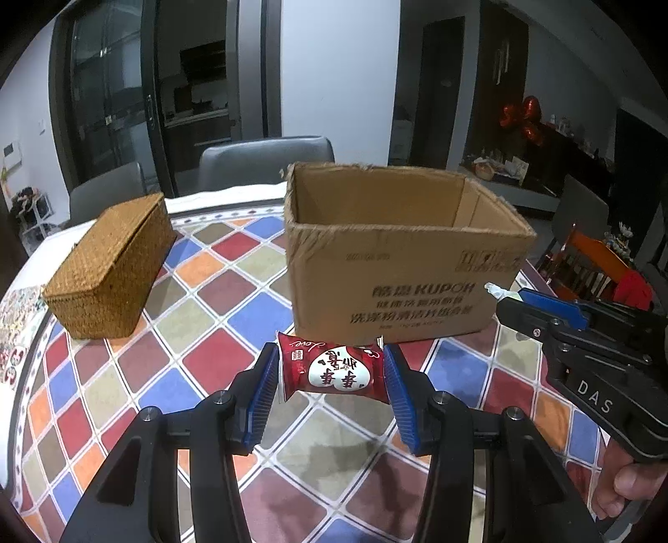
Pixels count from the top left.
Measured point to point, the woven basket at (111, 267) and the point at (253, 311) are 8 inches apart.
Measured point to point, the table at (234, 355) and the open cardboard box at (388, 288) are 7 inches apart.
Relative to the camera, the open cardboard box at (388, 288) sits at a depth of 8 inches.
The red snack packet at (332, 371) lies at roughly 4 inches from the camera.
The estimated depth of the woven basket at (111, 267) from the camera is 9 inches.
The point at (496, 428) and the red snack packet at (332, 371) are 3 inches apart.
